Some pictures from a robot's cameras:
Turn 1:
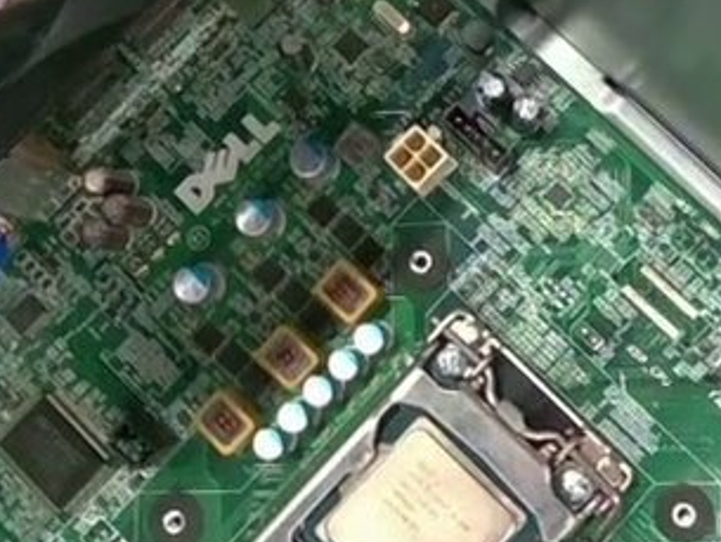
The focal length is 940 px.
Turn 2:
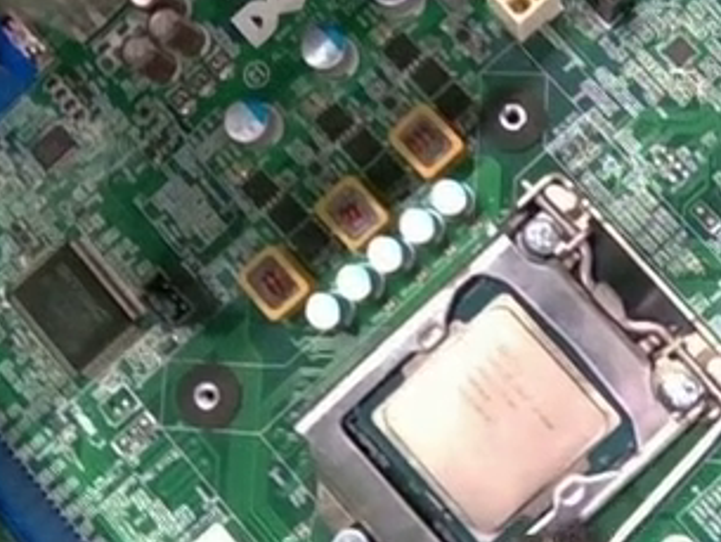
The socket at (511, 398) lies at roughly 16 centimeters from the camera.
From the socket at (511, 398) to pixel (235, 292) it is 5 centimeters.
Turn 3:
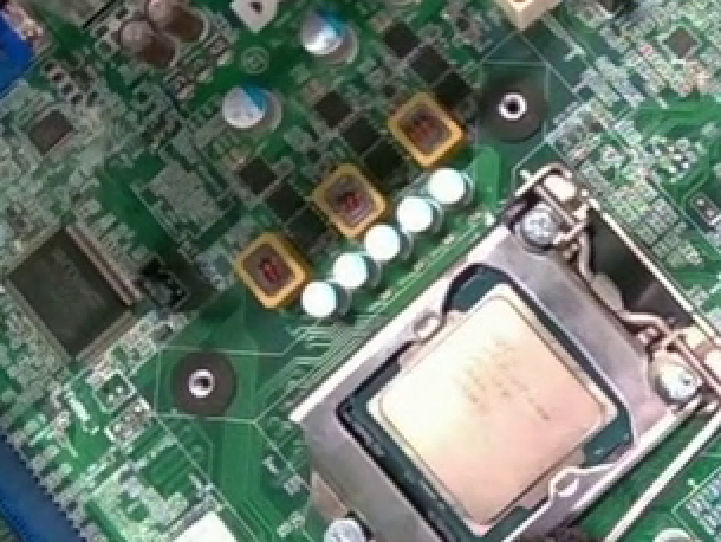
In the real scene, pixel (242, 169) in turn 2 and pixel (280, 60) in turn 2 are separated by 2 centimeters, point to point.
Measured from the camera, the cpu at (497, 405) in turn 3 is 16 centimeters away.
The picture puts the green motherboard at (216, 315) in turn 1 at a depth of 21 centimeters.
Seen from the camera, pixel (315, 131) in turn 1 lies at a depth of 21 centimeters.
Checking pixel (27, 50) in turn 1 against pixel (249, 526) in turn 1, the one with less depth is pixel (27, 50) in turn 1.
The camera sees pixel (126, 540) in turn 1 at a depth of 21 centimeters.
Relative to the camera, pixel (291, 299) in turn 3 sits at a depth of 17 centimeters.
